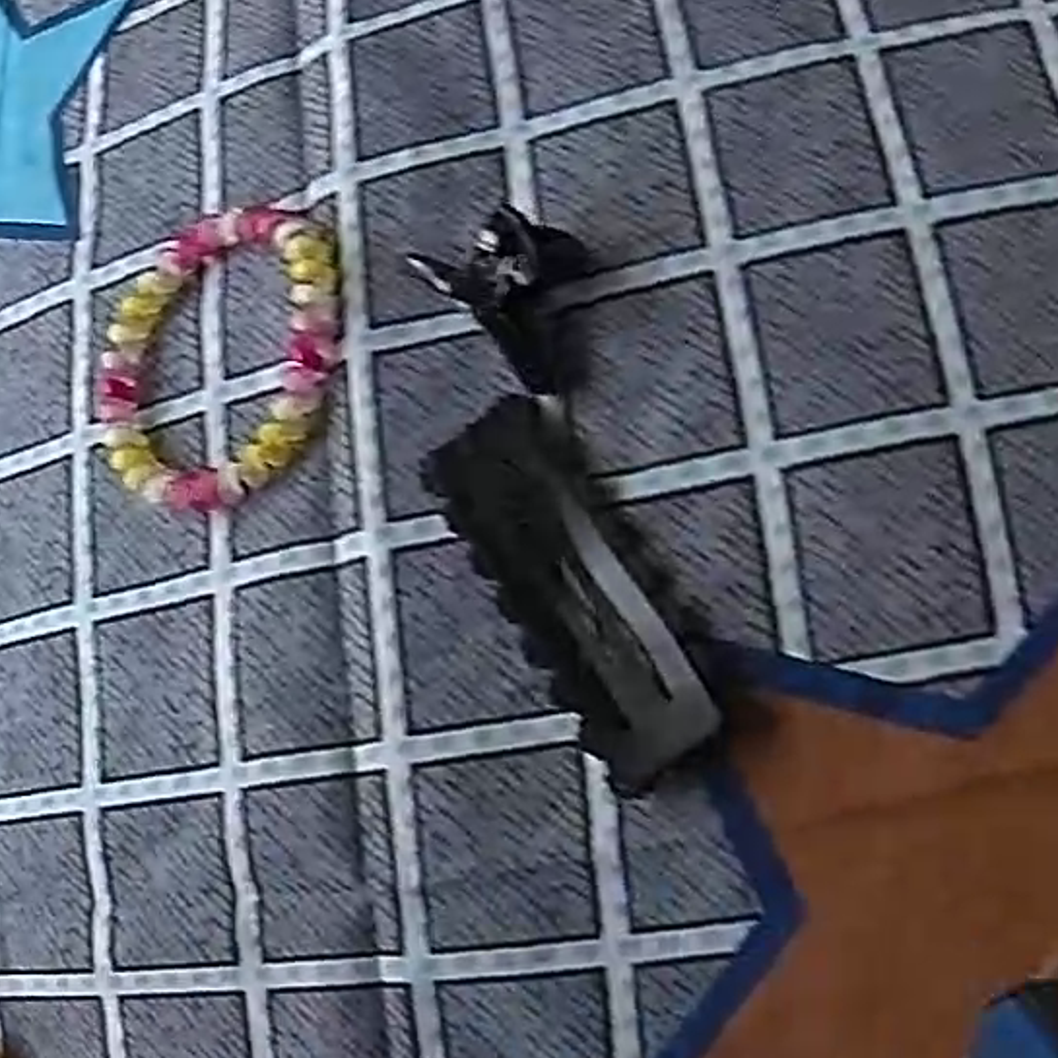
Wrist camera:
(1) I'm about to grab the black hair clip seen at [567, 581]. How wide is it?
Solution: 2.6 cm
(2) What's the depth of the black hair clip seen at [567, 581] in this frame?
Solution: 22.4 cm
